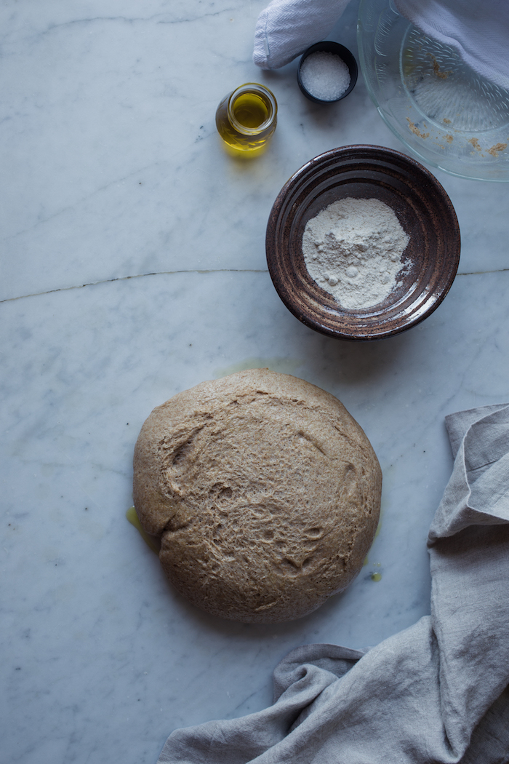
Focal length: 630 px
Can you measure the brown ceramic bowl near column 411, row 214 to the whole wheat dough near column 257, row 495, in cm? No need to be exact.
26 centimetres
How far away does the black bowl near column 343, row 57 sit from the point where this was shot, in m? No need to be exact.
0.53 metres
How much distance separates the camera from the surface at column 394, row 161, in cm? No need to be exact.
51 centimetres
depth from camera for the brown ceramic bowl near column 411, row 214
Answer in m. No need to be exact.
0.52 metres
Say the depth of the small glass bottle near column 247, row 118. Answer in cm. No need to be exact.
53 centimetres
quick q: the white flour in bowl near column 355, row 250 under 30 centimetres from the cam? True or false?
False
